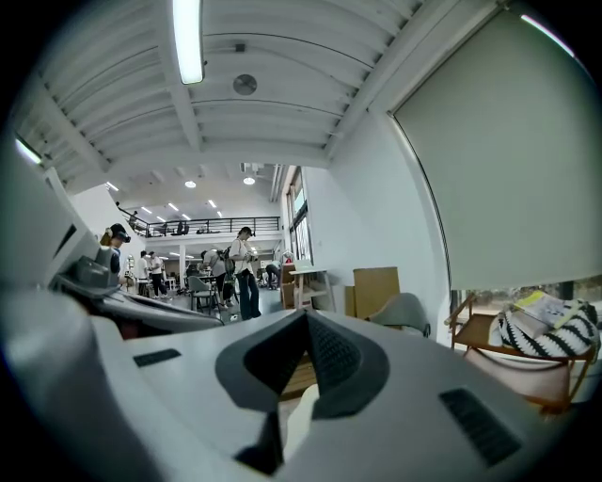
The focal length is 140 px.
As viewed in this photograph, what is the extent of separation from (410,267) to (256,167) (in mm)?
5672

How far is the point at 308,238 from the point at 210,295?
9.630 ft

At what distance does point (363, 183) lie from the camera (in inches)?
57.10

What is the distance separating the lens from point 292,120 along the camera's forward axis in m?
1.47

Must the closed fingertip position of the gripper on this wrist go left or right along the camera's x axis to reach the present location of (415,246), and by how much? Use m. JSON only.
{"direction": "right", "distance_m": 0.842}

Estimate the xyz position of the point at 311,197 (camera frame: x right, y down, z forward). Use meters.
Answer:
(0.128, -0.946, 2.967)

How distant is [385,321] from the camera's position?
100.1 cm

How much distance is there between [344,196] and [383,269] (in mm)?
1070

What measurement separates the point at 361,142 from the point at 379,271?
142.8 centimetres

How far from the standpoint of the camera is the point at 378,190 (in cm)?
125.7

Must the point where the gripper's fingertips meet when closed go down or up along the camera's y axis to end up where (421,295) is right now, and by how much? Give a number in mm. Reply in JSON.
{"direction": "down", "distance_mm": 353}

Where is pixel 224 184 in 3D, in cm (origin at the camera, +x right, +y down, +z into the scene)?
(-359.1, -248.3, 552.3)

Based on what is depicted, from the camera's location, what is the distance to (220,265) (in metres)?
2.84

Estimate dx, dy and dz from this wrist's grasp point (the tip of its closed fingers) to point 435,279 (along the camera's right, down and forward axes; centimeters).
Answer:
(90.0, 20.9, 65.8)

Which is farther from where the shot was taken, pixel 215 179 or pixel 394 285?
pixel 215 179

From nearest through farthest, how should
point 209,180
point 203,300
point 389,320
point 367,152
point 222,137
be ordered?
point 389,320
point 367,152
point 222,137
point 203,300
point 209,180

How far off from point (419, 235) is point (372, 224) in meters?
0.53

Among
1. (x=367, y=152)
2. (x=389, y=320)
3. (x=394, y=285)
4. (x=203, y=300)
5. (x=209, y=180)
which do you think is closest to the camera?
(x=389, y=320)

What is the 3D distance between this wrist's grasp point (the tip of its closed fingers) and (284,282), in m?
3.09

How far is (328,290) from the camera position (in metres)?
1.83

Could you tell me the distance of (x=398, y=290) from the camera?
3.513 feet

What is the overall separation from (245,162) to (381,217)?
6.163 feet

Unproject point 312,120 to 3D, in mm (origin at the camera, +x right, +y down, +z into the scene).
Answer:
(88, -1549, 1506)

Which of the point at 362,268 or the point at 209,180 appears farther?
the point at 209,180

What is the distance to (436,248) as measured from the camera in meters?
0.81

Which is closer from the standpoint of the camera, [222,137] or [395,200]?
[395,200]

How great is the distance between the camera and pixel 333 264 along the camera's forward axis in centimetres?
222.7
